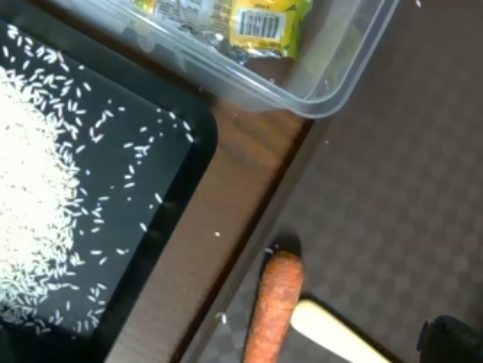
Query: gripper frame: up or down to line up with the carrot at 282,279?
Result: Down.
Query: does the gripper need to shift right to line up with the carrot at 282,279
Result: Yep.
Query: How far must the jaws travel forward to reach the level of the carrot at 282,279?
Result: Roughly 0.172 metres.
